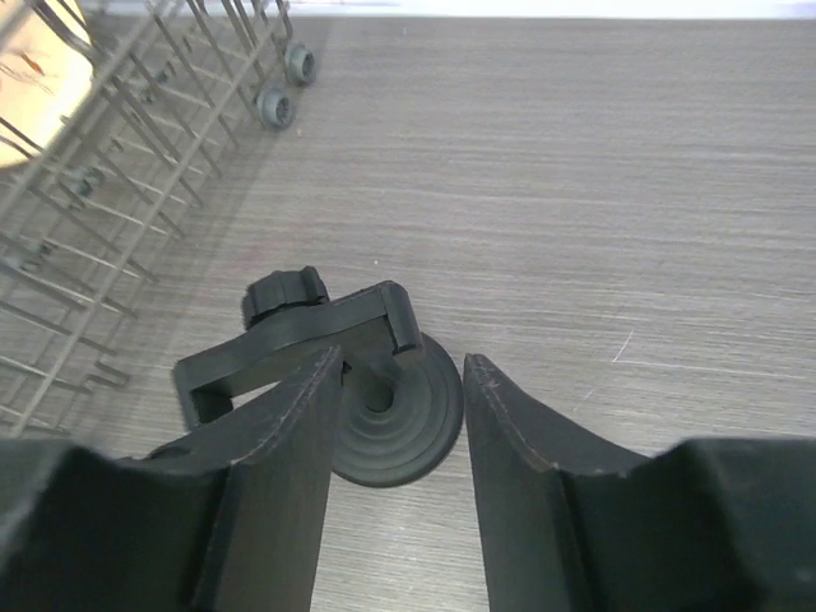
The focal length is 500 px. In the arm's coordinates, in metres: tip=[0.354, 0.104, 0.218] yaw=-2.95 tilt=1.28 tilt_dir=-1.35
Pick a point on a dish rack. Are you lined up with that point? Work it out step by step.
Dish rack: pixel (97, 200)
Going straight down, the gripper lands at: (400, 365)
Gap right in the image ≈ -0.298 m
Gap up in the image ≈ 0.214 m
Image right, in the arm's axes = (cos(yaw), sin(yaw)) = (cos(-2.95), sin(-2.95)) = (-0.982, -0.190)
Image up, in the arm's axes = (-sin(yaw), cos(yaw)) = (0.190, -0.982)
Move = gap right × image right + gap up × image up = -0.298 × (-0.982, -0.190) + 0.214 × (0.190, -0.982) = (0.333, -0.154) m
New position = tip + move = (0.354, 0.104) + (0.333, -0.154) = (0.687, -0.050) m
Distance to move = √(0.333² + (-0.154)²) = 0.367 m
Lined up (within 0.02 m)? 0.367 ≥ 0.02, so no
